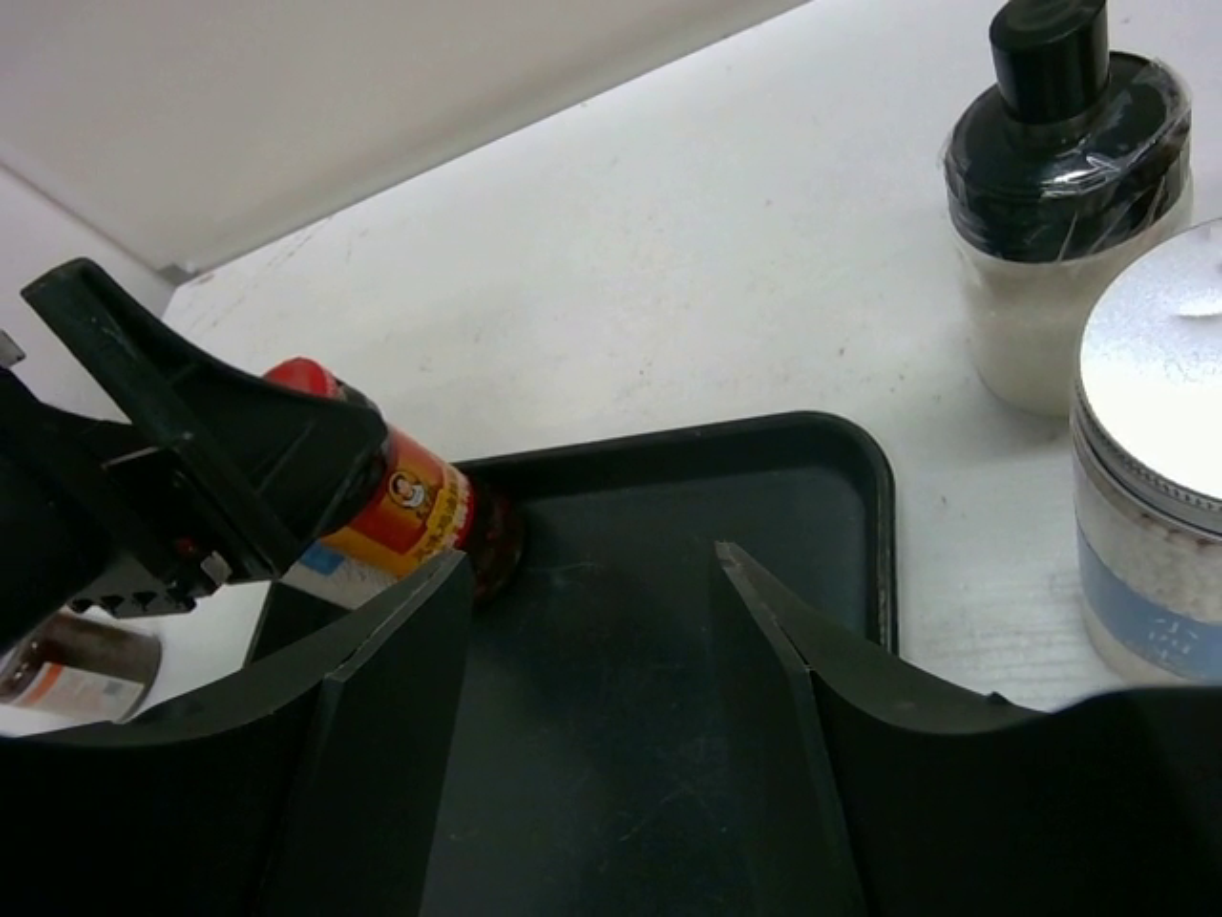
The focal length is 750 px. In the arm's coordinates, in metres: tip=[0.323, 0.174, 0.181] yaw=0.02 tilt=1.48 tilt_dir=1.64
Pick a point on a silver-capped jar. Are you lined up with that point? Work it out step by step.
Silver-capped jar: at (1148, 405)
Spot straight below the gripper: (833, 737)
Error right in the image ≈ 0.100 m
Error up in the image ≈ 0.008 m
Image right, in the arm's axes = (cos(yaw), sin(yaw)) = (cos(0.02), sin(0.02)) = (1.000, 0.020)
Image up, in the arm's axes = (-sin(yaw), cos(yaw)) = (-0.020, 1.000)
Move = error right · image right + error up · image up = 0.100 · (1.000, 0.020) + 0.008 · (-0.020, 1.000) = (0.100, 0.010) m
Target = tip + move = (0.323, 0.174) + (0.100, 0.010) = (0.423, 0.184) m
Length of the move = √(0.100² + 0.010²) = 0.100 m
Lined up (within 0.02 m)? 0.100 ≥ 0.02, so no
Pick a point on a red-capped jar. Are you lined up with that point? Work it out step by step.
Red-capped jar: at (426, 507)
Spot straight below the gripper: (833, 737)
Error right in the image ≈ -0.128 m
Error up in the image ≈ 0.094 m
Image right, in the arm's axes = (cos(yaw), sin(yaw)) = (cos(0.02), sin(0.02)) = (1.000, 0.020)
Image up, in the arm's axes = (-sin(yaw), cos(yaw)) = (-0.020, 1.000)
Move = error right · image right + error up · image up = -0.128 · (1.000, 0.020) + 0.094 · (-0.020, 1.000) = (-0.130, 0.091) m
Target = tip + move = (0.323, 0.174) + (-0.130, 0.091) = (0.193, 0.265) m
Length of the move = √((-0.130)² + 0.091²) = 0.159 m
Lined up (within 0.02 m)? 0.159 ≥ 0.02, so no
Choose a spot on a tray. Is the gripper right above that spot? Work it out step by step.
Tray: at (587, 803)
Spot straight below the gripper: (833, 737)
Error right in the image ≈ -0.101 m
Error up in the image ≈ -0.011 m
Image right, in the arm's axes = (cos(yaw), sin(yaw)) = (cos(0.02), sin(0.02)) = (1.000, 0.020)
Image up, in the arm's axes = (-sin(yaw), cos(yaw)) = (-0.020, 1.000)
Move = error right · image right + error up · image up = -0.101 · (1.000, 0.020) + (-0.011) · (-0.020, 1.000) = (-0.101, -0.013) m
Target = tip + move = (0.323, 0.174) + (-0.101, -0.013) = (0.222, 0.161) m
Length of the move = √((-0.101)² + (-0.013)²) = 0.102 m
Lined up (within 0.02 m)? 0.102 ≥ 0.02, so no
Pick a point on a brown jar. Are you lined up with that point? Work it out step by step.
Brown jar: at (86, 669)
Spot straight below the gripper: (833, 737)
Error right in the image ≈ -0.428 m
Error up in the image ≈ 0.087 m
Image right, in the arm's axes = (cos(yaw), sin(yaw)) = (cos(0.02), sin(0.02)) = (1.000, 0.020)
Image up, in the arm's axes = (-sin(yaw), cos(yaw)) = (-0.020, 1.000)
Move = error right · image right + error up · image up = -0.428 · (1.000, 0.020) + 0.087 · (-0.020, 1.000) = (-0.430, 0.078) m
Target = tip + move = (0.323, 0.174) + (-0.430, 0.078) = (-0.107, 0.252) m
Length of the move = √((-0.430)² + 0.078²) = 0.437 m
Lined up (within 0.02 m)? 0.437 ≥ 0.02, so no
